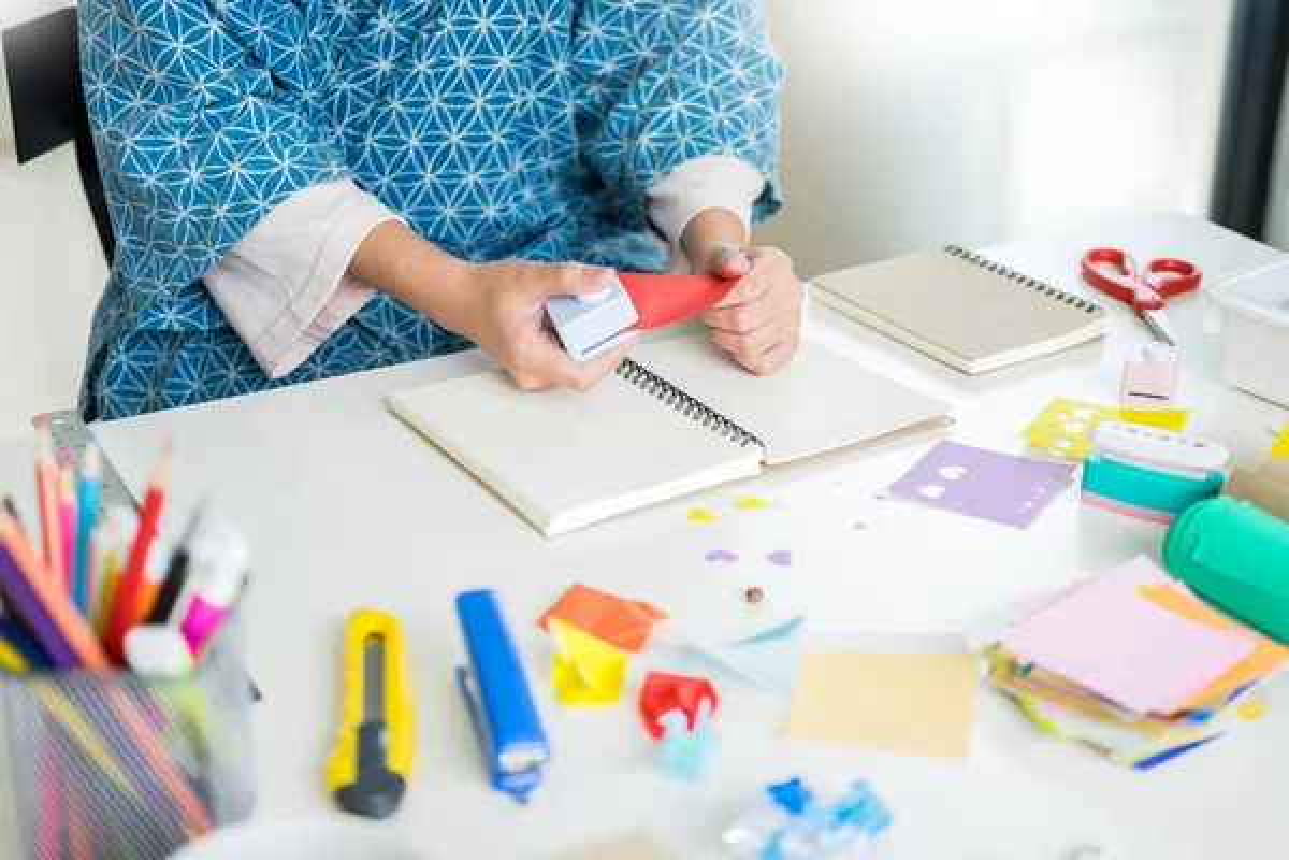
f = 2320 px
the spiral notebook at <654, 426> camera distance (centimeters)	150
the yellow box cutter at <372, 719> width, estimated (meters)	0.03
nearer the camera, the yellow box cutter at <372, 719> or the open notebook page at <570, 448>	yellow box cutter
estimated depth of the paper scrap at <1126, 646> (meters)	1.21
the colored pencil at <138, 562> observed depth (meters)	1.03
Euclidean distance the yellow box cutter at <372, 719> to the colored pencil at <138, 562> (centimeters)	20
